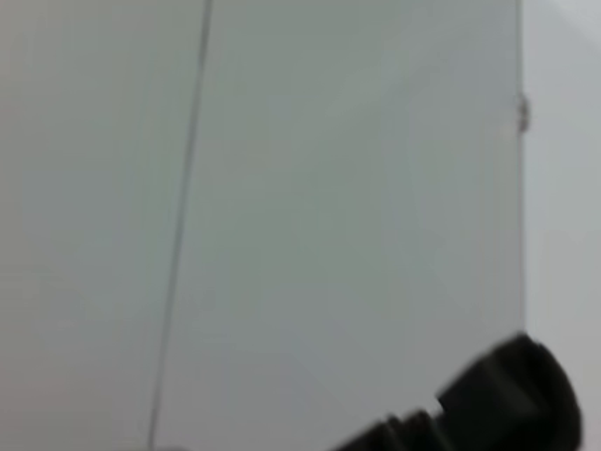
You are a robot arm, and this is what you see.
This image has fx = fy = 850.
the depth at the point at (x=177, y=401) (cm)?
About 76.2 cm.
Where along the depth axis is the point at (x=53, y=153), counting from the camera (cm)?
Approximately 73.3 cm.
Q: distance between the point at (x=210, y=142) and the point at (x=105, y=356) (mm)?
I get 219 mm.
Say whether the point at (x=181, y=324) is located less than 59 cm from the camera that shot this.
No.
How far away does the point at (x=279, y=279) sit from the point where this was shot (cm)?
Somewhere near 81.9 cm.
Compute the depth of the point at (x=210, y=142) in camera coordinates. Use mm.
801 mm, roughly.
